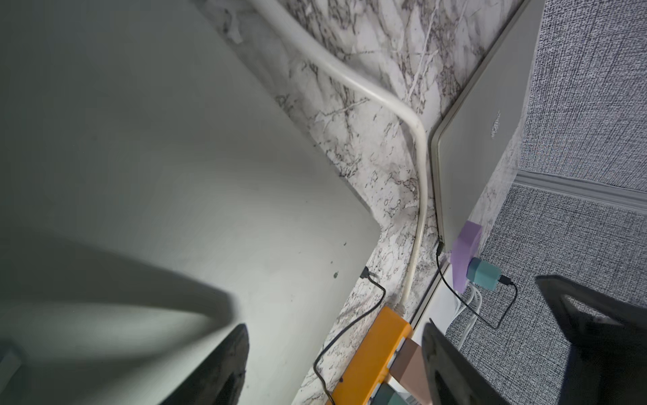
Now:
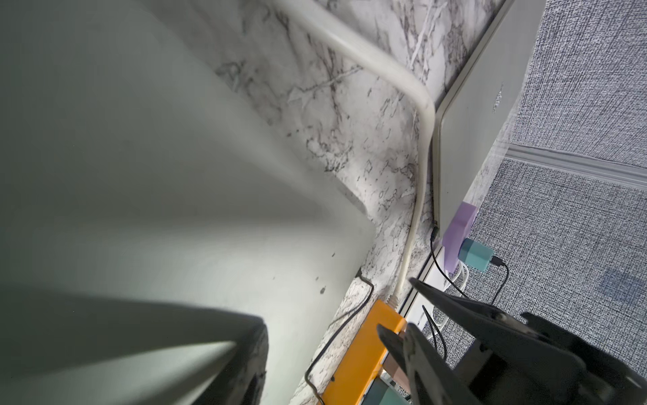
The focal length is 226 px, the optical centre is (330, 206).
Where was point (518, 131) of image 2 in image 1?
[525, 157]
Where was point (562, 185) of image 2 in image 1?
[575, 211]
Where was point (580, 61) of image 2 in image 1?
[578, 93]
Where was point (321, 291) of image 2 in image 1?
[334, 275]
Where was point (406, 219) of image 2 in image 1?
[411, 229]
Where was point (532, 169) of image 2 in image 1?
[543, 195]
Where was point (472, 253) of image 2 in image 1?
[480, 272]
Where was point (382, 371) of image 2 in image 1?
[389, 376]
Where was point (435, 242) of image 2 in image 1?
[441, 258]
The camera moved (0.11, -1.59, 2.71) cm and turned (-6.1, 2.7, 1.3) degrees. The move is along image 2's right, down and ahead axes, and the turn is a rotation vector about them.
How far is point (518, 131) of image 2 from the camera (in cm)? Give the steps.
Same point in image 1: (525, 157)
Lens distortion: small
With the camera's turn undone = (525, 157) rotated by (6.1, -2.7, -1.3) degrees = (511, 129)
Parallax in x = 511 - 518 = -7 px, too small to triangulate
Depth ~ 69.6 cm
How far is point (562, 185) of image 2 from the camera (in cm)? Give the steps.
Same point in image 1: (575, 211)
Lens distortion: small
With the camera's turn undone = (575, 211) rotated by (6.1, -2.7, -1.3) degrees = (554, 182)
Parallax in x = 554 - 562 = -8 px, too small to triangulate
Depth ~ 66.3 cm
